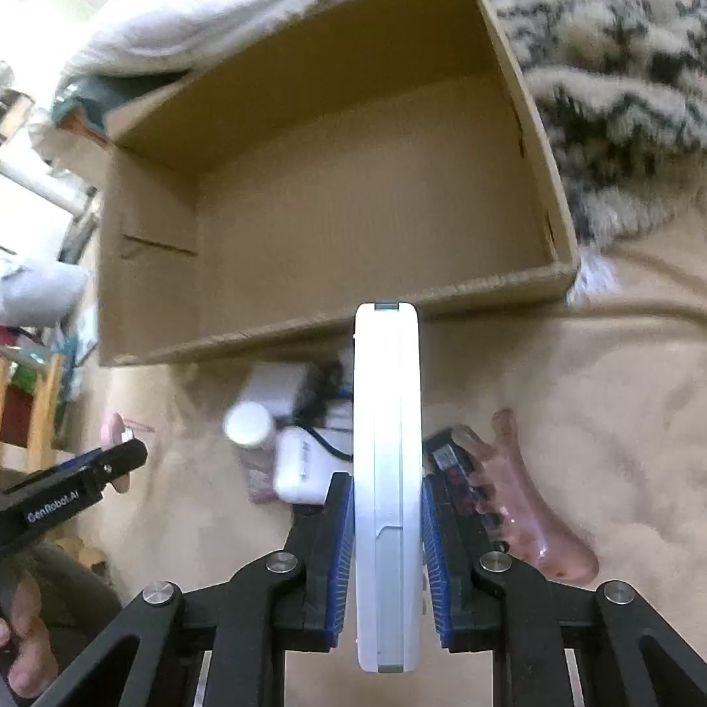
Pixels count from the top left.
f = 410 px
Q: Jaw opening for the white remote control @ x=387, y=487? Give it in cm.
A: Around 1.9 centimetres, I'd say.
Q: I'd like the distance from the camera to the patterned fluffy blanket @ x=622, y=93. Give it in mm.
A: That's 155 millimetres.
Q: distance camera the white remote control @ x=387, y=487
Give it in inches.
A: That's 4.4 inches.
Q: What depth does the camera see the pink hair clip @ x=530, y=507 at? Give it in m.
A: It's roughly 0.181 metres from the lens.
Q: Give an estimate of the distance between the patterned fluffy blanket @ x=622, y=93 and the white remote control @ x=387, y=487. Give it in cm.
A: Best guess: 23.9 centimetres.
